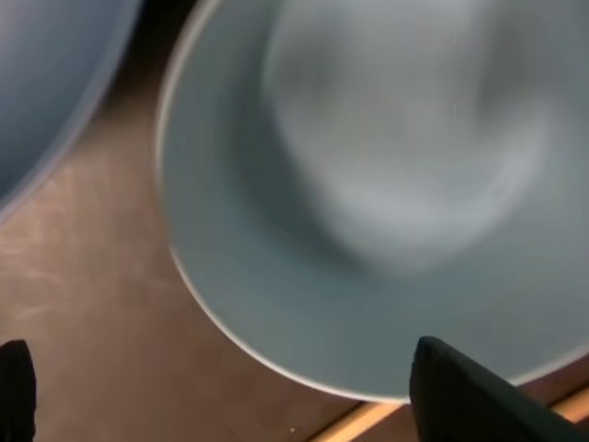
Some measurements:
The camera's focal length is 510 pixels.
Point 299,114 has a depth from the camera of 15.6cm.
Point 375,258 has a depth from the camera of 17.9cm.
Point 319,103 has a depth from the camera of 15.6cm.
